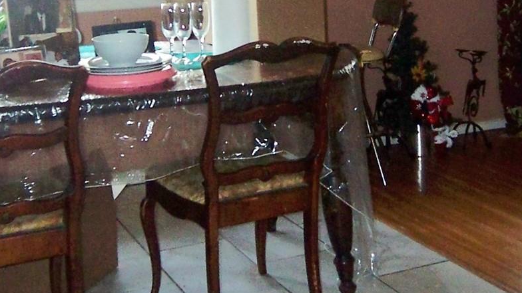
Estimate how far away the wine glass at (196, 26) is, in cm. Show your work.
Endpoints: (196, 1), (196, 53)
Actual span ≈ 17.0 cm
Apparent span = 53 - 1 = 52 px
Focal length ≈ 910 px
Distance from the camera = focal length · actual span / apparent span = 910 · 17.0 / 52 = 297.5 cm
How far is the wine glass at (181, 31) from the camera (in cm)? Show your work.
Endpoints: (181, 2), (181, 68)
Actual span ≈ 21.3 cm
Apparent span = 68 - 2 = 66 px
Distance from the camera = focal length · actual span / apparent span = 910 · 21.3 / 66 = 293.7 cm
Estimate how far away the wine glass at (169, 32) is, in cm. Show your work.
Endpoints: (167, 2), (169, 53)
Actual span ≈ 16.8 cm
Apparent span = √((169 - 167)² + (53 - 2)²) = 51 px
Distance from the camera = focal length · actual span / apparent span = 910 · 16.8 / 51 = 299.8 cm
